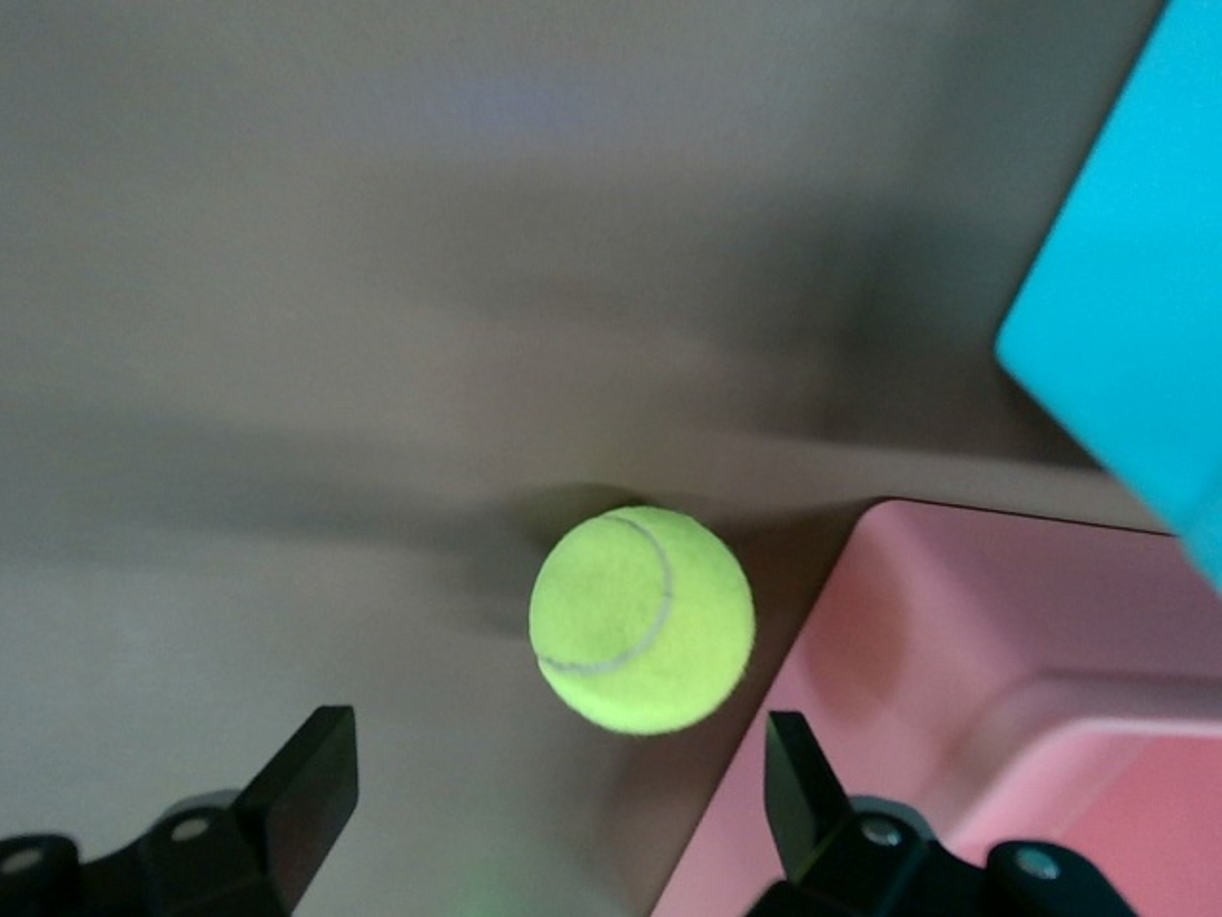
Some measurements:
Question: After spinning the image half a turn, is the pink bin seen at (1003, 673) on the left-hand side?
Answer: yes

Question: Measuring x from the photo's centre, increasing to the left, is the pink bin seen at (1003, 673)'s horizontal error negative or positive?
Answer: negative

